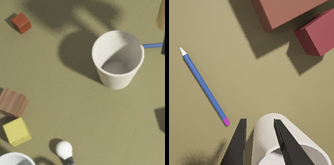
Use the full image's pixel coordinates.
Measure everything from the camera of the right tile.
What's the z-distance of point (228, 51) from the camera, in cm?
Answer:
The depth is 20.0 centimeters.
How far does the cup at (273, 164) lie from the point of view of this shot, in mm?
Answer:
Looks like 207 millimeters.
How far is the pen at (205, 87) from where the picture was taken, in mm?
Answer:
Approximately 202 millimeters.
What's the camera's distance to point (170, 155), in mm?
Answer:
About 229 millimeters from the camera.
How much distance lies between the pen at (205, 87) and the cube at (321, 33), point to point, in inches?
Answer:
It's about 6.2 inches.
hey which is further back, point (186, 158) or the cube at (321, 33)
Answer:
I think point (186, 158).
